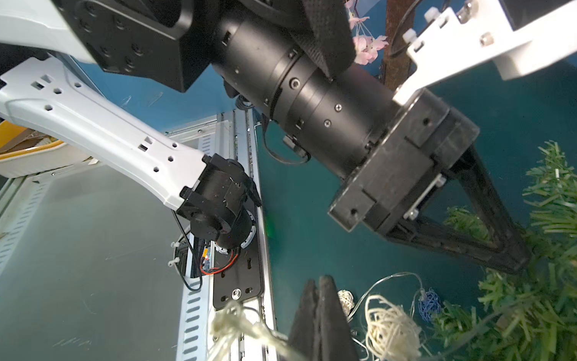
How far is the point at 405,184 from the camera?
4.78 inches

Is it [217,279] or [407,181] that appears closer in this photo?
[407,181]

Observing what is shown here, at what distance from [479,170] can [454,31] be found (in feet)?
0.220

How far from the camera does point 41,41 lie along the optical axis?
18.2 cm

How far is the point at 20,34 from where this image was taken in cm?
18.4

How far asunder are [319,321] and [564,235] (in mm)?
160

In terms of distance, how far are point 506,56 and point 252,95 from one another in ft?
0.435

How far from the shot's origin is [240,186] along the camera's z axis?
0.350m

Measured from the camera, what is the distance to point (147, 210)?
53.8 cm

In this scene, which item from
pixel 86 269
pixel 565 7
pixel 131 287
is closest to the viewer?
pixel 565 7

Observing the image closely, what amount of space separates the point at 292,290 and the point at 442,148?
32.4 centimetres

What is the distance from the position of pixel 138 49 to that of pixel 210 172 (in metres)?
0.197

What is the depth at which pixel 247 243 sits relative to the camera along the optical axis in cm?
43.2

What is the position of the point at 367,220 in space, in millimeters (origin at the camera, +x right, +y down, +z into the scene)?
(42, 19, 135)

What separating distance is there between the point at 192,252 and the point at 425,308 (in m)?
0.358

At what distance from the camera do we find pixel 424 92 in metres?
0.110

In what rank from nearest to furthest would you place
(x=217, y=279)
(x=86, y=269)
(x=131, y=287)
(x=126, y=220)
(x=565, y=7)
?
(x=565, y=7), (x=217, y=279), (x=131, y=287), (x=86, y=269), (x=126, y=220)

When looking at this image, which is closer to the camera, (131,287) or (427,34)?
(427,34)

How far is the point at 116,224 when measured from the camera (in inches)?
21.01

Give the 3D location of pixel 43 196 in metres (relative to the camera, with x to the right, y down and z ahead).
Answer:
(-0.539, 0.028, 0.630)

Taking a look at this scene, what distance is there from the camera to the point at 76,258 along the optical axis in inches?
19.96

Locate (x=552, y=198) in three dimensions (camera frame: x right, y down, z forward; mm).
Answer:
(153, 10, 136)

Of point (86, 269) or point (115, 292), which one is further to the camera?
point (86, 269)
